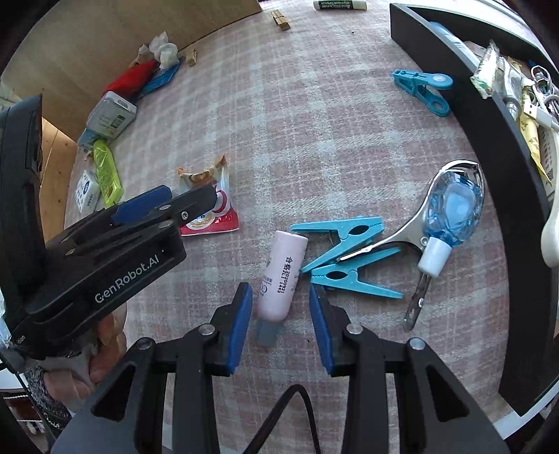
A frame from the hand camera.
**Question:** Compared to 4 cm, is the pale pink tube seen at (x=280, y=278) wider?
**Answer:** No.

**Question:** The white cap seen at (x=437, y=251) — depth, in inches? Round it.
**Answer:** Roughly 3 in from the viewpoint.

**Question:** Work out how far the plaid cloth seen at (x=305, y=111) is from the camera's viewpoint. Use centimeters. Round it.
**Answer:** The camera is 15 cm from the plaid cloth seen at (x=305, y=111).

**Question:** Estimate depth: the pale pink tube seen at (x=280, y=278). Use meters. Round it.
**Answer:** 0.12 m, roughly.

